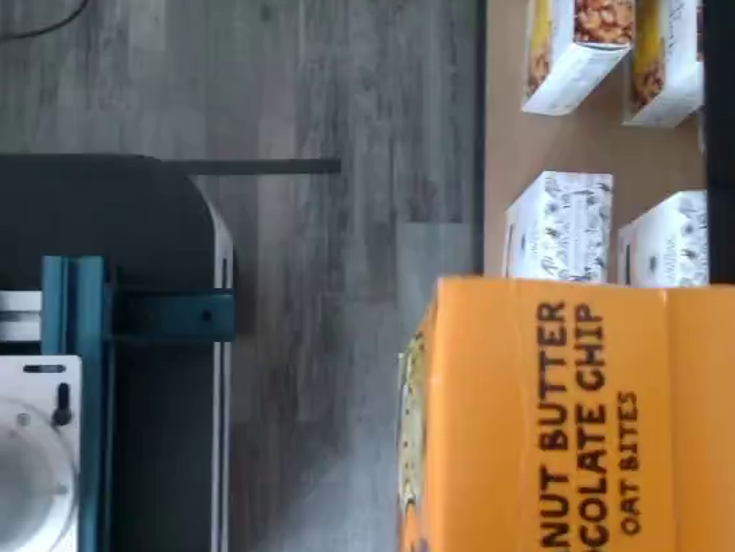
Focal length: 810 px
Operator: What's the camera's distance to the point at <347, 199>? Tell me briefly.
Robot: Depth: 102.5 centimeters.
Operator: Which has more distance from the camera: the point at <669, 203> or the point at <482, 18>? Tell me briefly.
Robot: The point at <482, 18> is further.
Operator: From where this photo was taken, how far away is the point at <349, 147>? Tell me briefly.
Robot: Maybe 103.4 centimeters.
Operator: please estimate depth for the point at <498, 23>
Tell me briefly.
Robot: 98.0 centimeters or so.
Operator: In this image, is the point at <139, 65> over 60 centimeters away from the camera? Yes or no?
Robot: Yes
Operator: Quick one: depth of the point at <431, 35>? Tell me briefly.
Robot: Maybe 105.6 centimeters.
